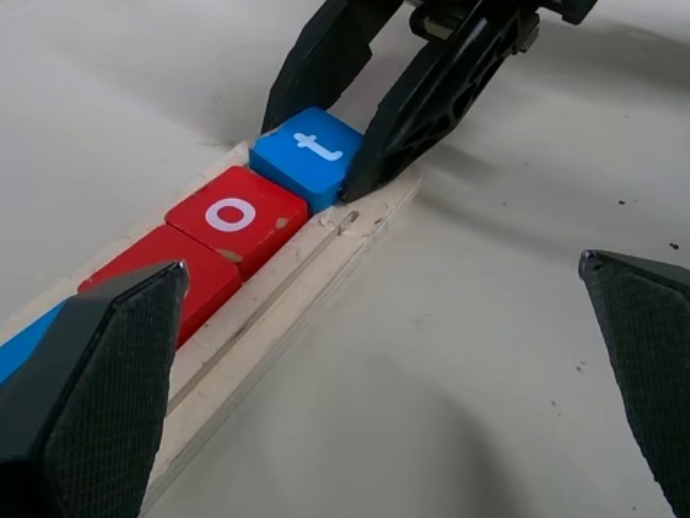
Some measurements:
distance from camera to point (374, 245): 17.5 centimetres
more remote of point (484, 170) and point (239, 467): Point (484, 170)
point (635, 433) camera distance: 8.7 centimetres
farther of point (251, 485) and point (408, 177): Point (408, 177)
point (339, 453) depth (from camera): 12.9 centimetres
